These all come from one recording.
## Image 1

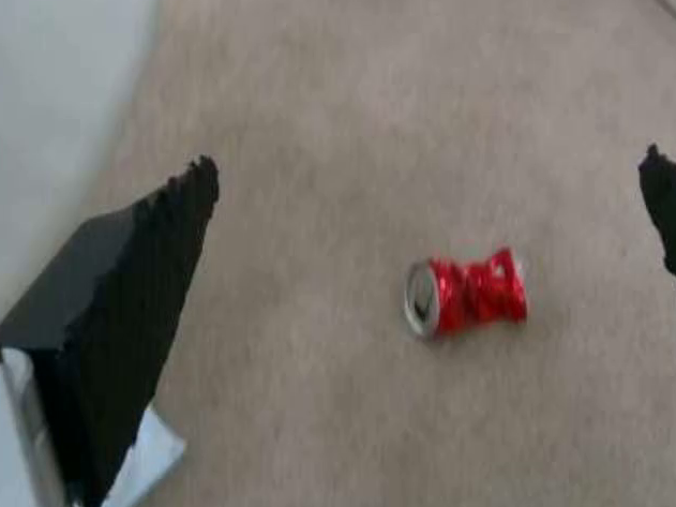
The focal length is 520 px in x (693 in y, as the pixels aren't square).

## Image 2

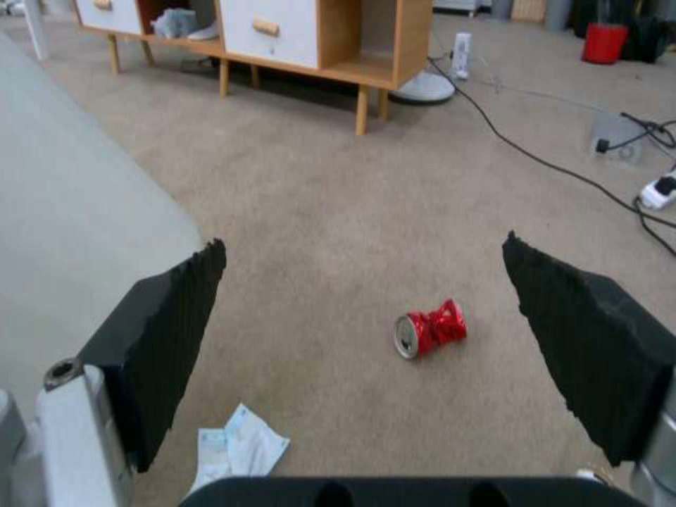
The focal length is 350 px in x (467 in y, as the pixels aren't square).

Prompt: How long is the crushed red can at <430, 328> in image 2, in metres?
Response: 0.120

